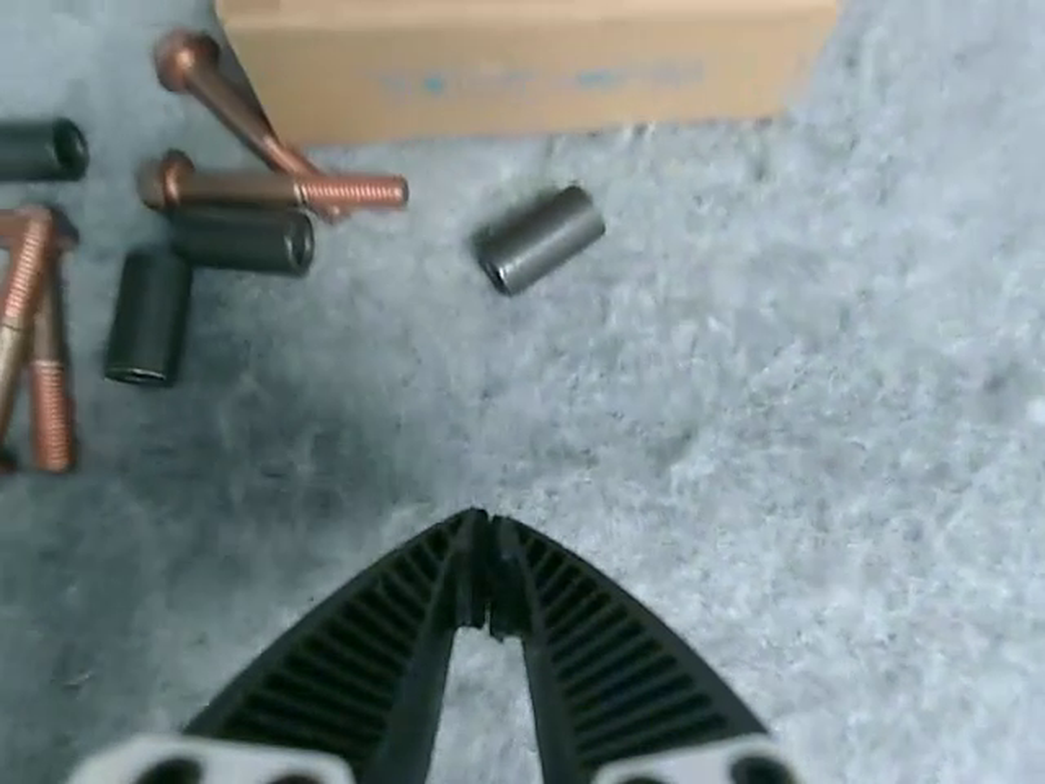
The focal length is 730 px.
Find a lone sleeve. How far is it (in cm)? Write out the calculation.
Position in the image: (539, 240)
Opposite edges: (482, 270), (594, 202)
Size in the image = sqrt((594 - 482)^2 + (270 - 202)^2) = 131 px
Actual size: about 3.6 cm
Distance = focal length * actual size / size in the image = 730 * 3.6 / 131 = 20.1 cm
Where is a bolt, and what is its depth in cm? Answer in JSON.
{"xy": [270, 187], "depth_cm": 20.4}
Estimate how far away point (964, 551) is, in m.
0.19
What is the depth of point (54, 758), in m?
0.18
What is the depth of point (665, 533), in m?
0.19
